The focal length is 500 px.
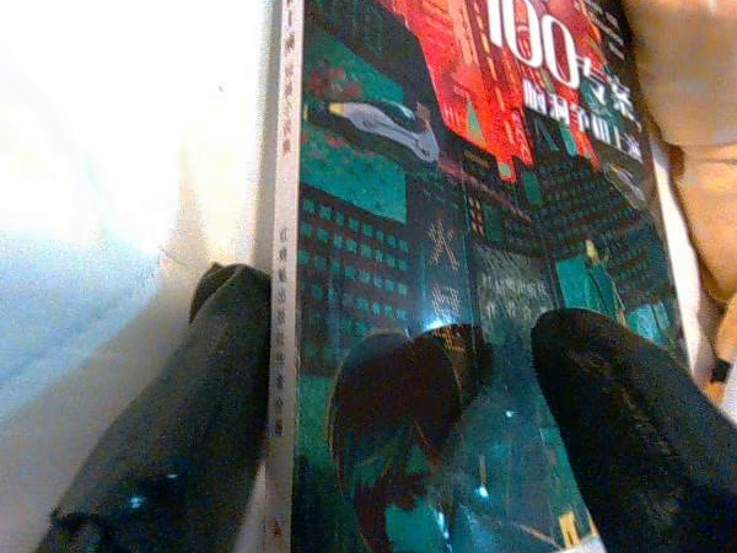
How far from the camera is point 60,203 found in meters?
0.08

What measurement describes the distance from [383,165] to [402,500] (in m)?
0.06

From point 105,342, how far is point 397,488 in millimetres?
54

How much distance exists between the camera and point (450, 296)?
10.4 centimetres

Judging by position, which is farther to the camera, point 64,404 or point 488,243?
point 488,243

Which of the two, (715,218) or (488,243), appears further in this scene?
(715,218)

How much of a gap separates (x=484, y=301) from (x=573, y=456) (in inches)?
1.43

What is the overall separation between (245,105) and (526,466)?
0.316ft

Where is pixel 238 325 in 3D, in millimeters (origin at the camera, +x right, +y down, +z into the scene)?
(-20, 8, 79)

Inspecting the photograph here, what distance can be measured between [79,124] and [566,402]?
0.309 ft

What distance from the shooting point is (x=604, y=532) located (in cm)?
7.4

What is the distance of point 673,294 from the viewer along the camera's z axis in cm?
17.2

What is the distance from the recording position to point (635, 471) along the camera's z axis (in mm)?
65

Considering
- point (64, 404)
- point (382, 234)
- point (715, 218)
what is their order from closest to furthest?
point (64, 404) < point (382, 234) < point (715, 218)

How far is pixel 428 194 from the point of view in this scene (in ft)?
0.35

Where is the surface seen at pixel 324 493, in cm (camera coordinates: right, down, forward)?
(-0.7, 3.3, 7.7)

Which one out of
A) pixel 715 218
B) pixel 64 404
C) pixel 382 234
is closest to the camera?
pixel 64 404

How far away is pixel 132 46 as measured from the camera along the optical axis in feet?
0.29

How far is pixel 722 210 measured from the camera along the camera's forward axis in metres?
0.22

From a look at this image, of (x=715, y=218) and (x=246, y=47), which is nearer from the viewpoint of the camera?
(x=246, y=47)

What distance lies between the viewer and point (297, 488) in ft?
0.24

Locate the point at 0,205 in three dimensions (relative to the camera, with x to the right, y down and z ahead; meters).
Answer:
(-0.053, -0.010, 0.072)
